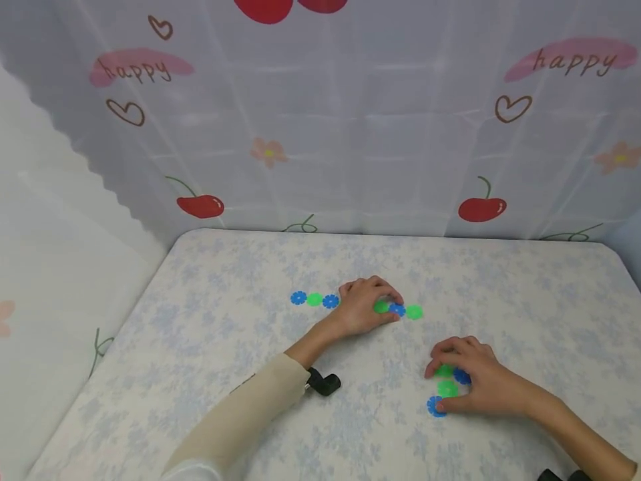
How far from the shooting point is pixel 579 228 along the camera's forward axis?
0.629m

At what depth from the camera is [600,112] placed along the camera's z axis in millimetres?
431

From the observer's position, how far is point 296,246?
746 mm

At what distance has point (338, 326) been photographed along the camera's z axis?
501mm

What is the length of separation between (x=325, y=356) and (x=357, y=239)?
29.0 centimetres

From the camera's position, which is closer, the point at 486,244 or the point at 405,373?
the point at 405,373

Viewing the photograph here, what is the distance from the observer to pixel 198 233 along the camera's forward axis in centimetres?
81.1

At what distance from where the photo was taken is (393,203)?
2.178 ft

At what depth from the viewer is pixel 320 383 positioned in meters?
0.501

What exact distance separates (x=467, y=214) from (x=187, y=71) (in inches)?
22.49

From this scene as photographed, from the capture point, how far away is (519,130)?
1.584 feet

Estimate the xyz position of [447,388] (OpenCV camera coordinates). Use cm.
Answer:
(20.4, 26.3, 49.1)

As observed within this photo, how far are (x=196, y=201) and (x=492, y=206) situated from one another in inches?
25.27

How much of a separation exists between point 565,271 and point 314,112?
600 mm

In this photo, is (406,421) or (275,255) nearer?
(406,421)

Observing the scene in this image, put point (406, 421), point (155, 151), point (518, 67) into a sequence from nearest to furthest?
point (518, 67), point (406, 421), point (155, 151)

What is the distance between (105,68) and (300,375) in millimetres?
577

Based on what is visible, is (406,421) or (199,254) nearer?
(406,421)

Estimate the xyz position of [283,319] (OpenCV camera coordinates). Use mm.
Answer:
(-70, 170, 627)

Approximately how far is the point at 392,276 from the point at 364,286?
101mm

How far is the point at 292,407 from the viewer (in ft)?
1.684

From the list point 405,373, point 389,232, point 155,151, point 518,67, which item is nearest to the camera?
point 518,67

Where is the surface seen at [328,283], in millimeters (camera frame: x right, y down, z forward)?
(19, 99, 670)
